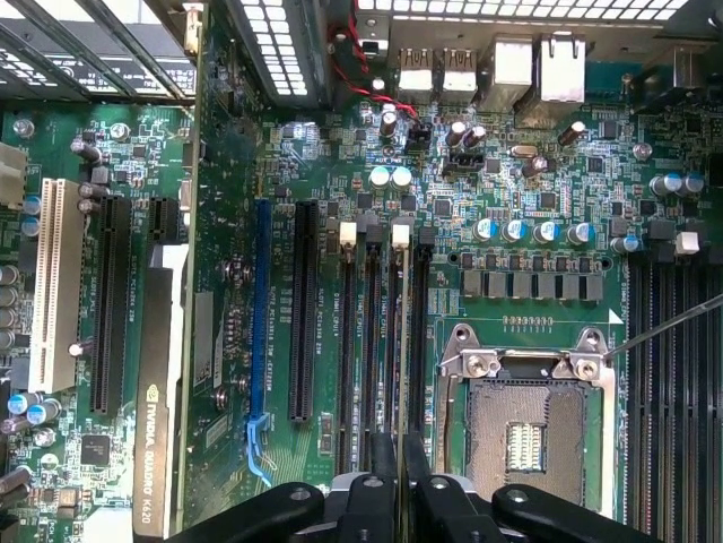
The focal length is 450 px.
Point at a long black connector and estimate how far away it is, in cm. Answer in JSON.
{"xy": [302, 311], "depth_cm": 18.9}
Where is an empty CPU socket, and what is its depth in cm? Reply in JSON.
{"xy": [525, 430], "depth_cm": 18.6}
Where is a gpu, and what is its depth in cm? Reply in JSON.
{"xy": [154, 430], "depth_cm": 11.8}
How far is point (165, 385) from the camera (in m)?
0.119
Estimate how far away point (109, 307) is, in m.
0.181
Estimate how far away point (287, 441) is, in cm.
18.7
